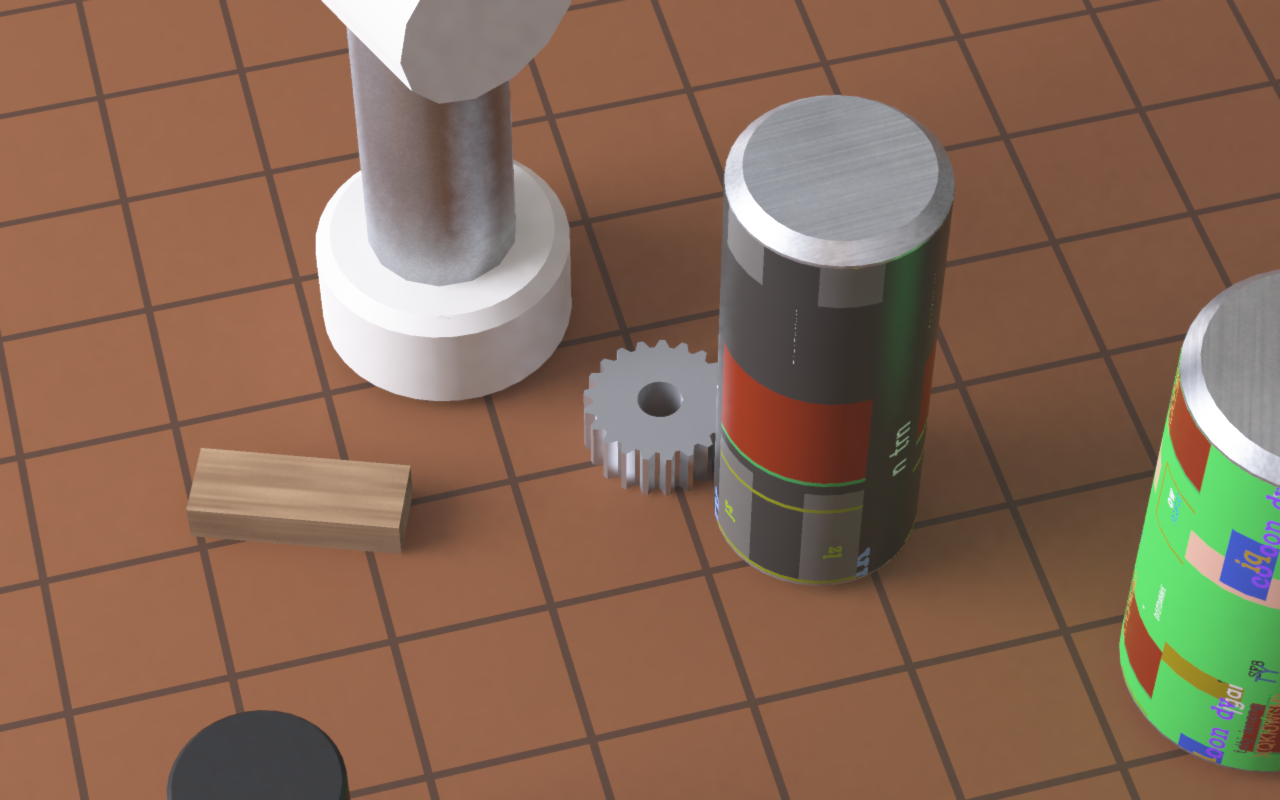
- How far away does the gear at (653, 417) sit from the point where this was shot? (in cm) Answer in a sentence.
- I'd estimate 83.6 centimetres.
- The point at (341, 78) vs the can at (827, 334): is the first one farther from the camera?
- Yes.
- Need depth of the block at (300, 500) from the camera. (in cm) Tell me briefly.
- 82.4 centimetres or so.
